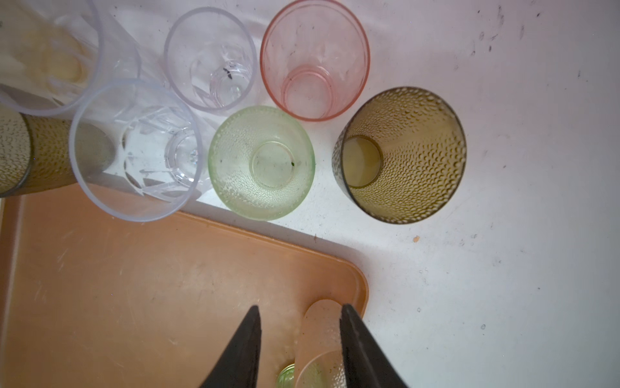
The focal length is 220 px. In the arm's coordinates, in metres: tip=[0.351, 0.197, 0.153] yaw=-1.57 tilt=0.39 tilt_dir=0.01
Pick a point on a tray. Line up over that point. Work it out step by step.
Tray: pixel (128, 299)
Going straight down, the gripper lands at: (295, 233)
Offset right in the image ≈ -0.182 m
Offset up in the image ≈ -0.067 m
Image right, in the arm's axes = (cos(yaw), sin(yaw)) = (cos(-1.57), sin(-1.57)) = (0.001, -1.000)
Image up, in the arm's axes = (-sin(yaw), cos(yaw)) = (1.000, 0.001)
Move = offset right × image right + offset up × image up = -0.182 × (0.001, -1.000) + (-0.067) × (1.000, 0.001) = (-0.067, 0.182) m
Goal = tip + move = (0.351, 0.197) + (-0.067, 0.182) = (0.284, 0.379) m
Distance to move = √((-0.067)² + 0.182²) = 0.194 m
Lined up already (within 0.02 m)? 0.194 ≥ 0.02, so no
